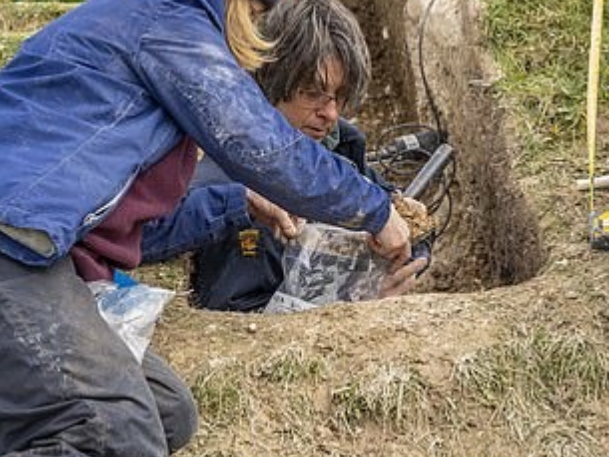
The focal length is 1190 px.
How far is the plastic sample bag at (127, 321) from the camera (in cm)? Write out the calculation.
Endpoints: (89, 283), (160, 318)
True size ≈ 22.1 cm
Apparent size = √((160 - 89)² + (318 - 283)²) = 79 px
Depth = focal length · true size / apparent size = 1190 · 22.1 / 79 = 332.9 cm
